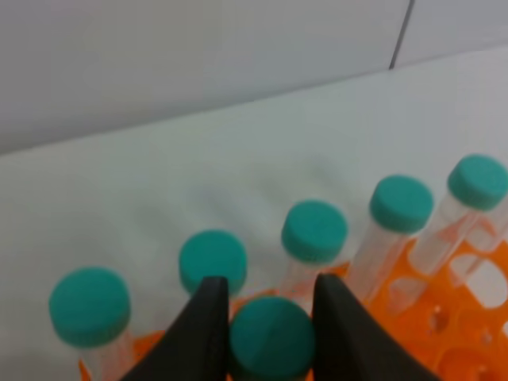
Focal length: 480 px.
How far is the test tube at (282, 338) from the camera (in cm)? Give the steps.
Actual size: about 1.9 cm
Opposite edges: (228, 338), (314, 338)
Apparent size = 314 - 228 = 86 px
Depth = focal length * actual size / apparent size = 480 * 1.9 / 86 = 10.6 cm
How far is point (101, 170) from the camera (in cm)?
30.7
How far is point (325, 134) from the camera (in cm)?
35.1
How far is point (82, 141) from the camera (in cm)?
32.2
